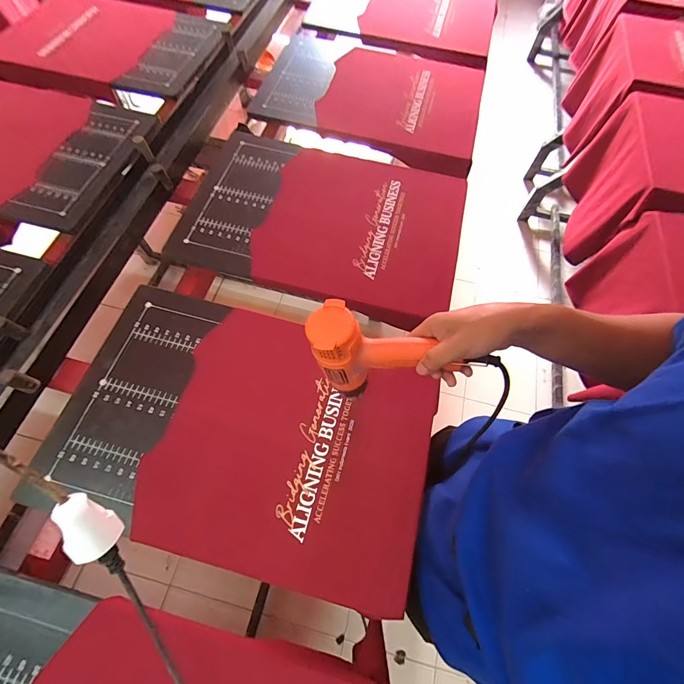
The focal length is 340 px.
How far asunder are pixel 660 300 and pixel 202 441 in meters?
1.032

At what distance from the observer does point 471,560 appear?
1.210 ft

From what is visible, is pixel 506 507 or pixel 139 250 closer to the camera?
pixel 506 507

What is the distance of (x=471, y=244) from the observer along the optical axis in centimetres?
196.2

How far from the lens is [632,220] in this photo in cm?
88.5

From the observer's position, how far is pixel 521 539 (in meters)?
0.313

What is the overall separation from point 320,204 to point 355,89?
0.506 meters

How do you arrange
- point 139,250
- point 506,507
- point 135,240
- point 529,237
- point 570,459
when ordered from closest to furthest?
point 570,459, point 506,507, point 135,240, point 139,250, point 529,237

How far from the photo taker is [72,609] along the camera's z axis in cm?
46.4

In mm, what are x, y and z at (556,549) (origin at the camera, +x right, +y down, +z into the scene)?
(172, 167, 276)

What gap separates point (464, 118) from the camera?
949 millimetres

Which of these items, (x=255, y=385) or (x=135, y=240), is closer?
(x=255, y=385)

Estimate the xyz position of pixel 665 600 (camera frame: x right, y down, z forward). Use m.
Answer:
(0.178, 0.142, 0.189)

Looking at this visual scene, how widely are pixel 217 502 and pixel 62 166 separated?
86.2cm

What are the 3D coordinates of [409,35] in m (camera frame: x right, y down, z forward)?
(0.245, -1.114, 1.250)

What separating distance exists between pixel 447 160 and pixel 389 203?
265mm

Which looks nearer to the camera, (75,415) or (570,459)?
(570,459)

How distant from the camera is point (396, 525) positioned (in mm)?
535

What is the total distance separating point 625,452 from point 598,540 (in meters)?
0.067

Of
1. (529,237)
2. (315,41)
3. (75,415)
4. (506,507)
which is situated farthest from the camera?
(529,237)

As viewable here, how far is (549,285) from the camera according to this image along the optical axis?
1730 millimetres

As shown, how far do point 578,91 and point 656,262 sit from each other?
1.212 m

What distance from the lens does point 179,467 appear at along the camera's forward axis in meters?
0.544
